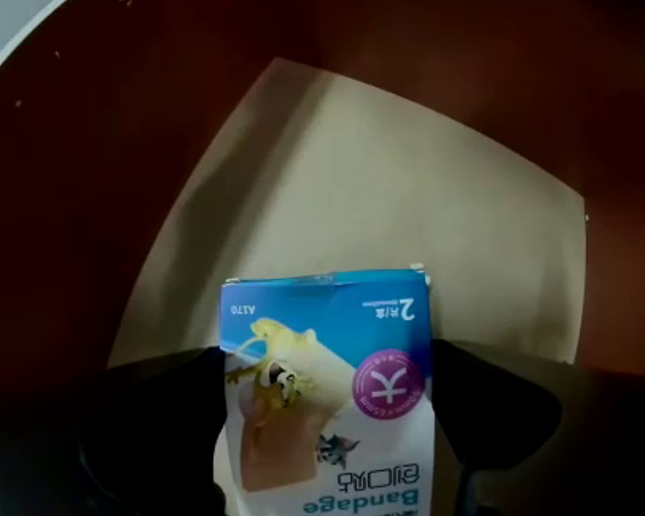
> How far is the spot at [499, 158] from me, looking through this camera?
roughly 0.134 m
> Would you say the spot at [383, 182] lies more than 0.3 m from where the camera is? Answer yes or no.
no
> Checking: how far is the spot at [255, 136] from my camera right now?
roughly 0.126 m
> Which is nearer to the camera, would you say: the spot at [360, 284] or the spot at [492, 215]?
the spot at [360, 284]
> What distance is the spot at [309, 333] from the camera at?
roughly 0.102 m
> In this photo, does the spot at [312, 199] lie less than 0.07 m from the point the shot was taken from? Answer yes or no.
no
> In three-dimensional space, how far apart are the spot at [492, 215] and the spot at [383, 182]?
roughly 0.071 m
